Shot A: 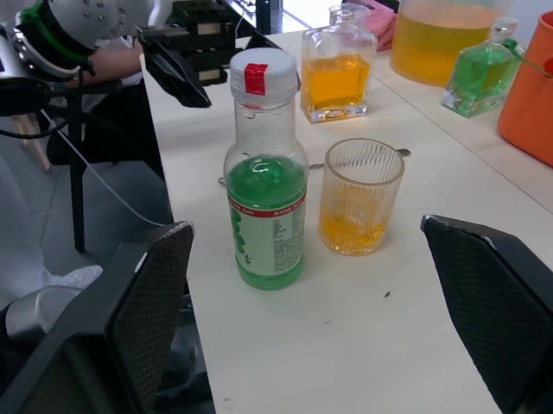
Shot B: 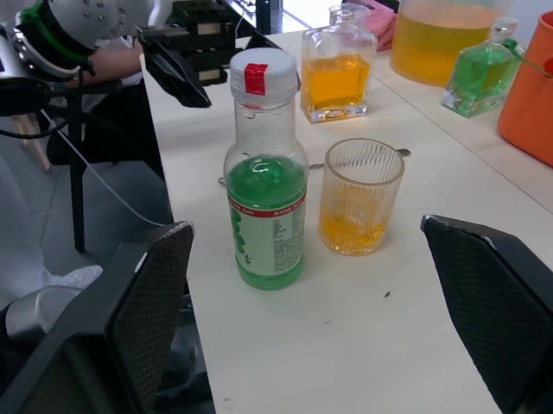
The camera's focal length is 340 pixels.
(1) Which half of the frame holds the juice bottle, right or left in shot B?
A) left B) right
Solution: B
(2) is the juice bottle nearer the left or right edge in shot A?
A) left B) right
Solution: B
